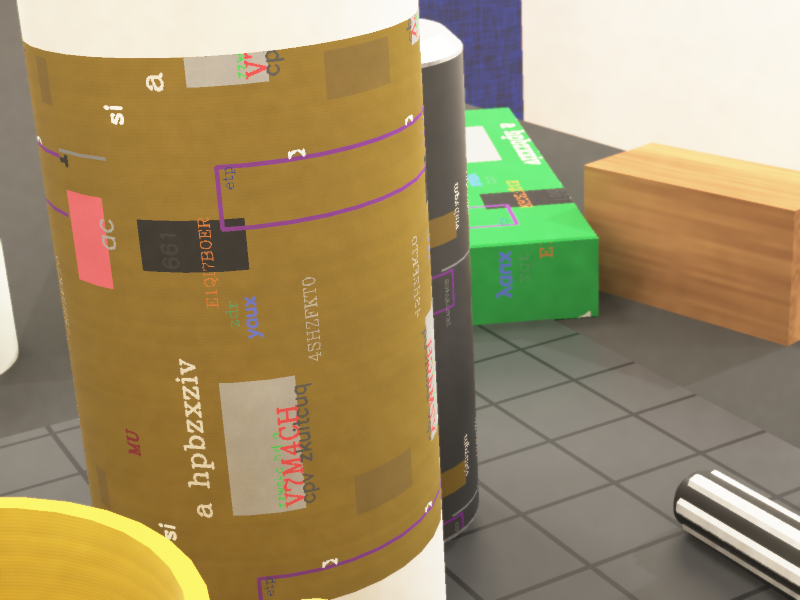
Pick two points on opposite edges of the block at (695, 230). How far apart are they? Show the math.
Physical size ≈ 6.3 cm
Opposite edges: (680, 313), (710, 154)
Apparent size = sqrt((710 - 680)^2 + (313 - 154)^2) = 162 px
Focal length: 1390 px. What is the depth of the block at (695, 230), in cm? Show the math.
Distance = focal length * physical size / apparent size = 1390 * 6.3 / 162 = 54.1 cm
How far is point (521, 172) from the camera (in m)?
0.585
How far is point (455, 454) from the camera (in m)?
0.358
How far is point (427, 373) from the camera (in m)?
0.285
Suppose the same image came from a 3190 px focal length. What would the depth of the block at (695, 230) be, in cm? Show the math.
Distance = focal length * physical size / apparent size = 3190 * 6.3 / 162 = 124.1 cm
